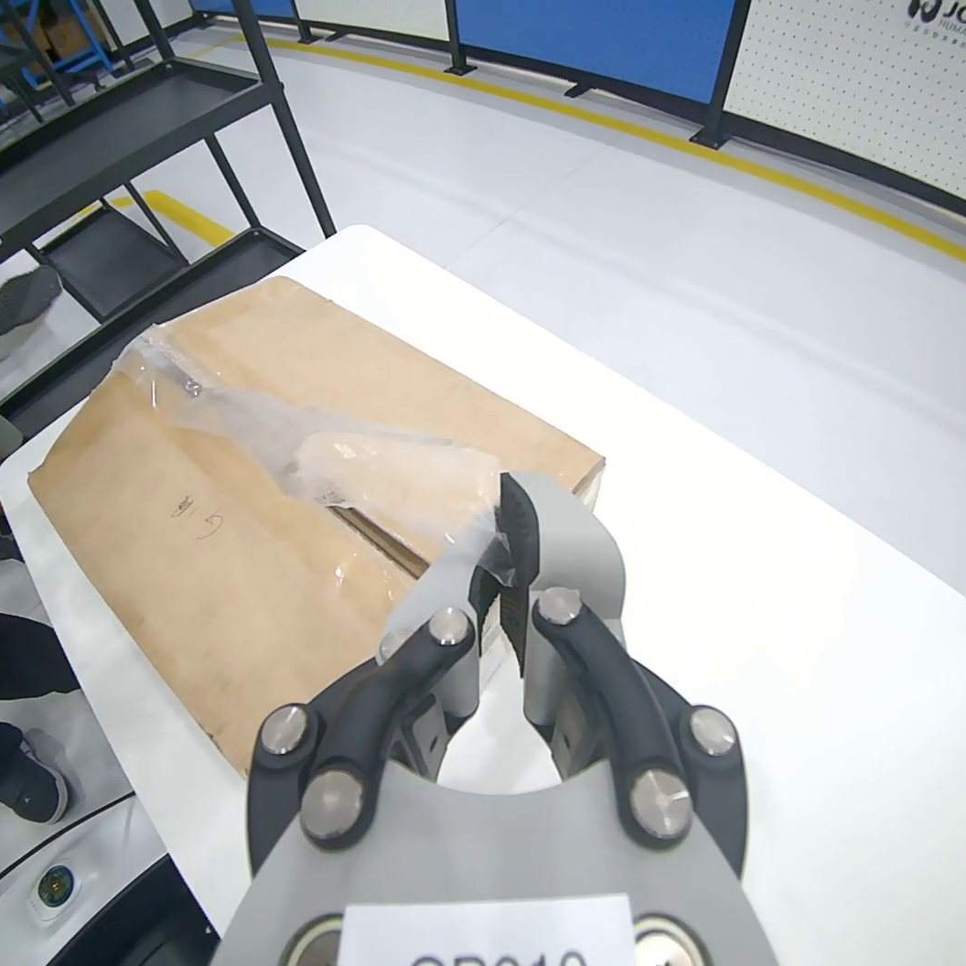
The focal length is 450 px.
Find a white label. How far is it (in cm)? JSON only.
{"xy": [590, 930], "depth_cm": 5.1}
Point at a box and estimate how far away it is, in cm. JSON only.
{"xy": [252, 595], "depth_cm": 23.1}
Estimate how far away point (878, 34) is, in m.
1.310
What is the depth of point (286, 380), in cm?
30.1
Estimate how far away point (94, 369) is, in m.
0.790
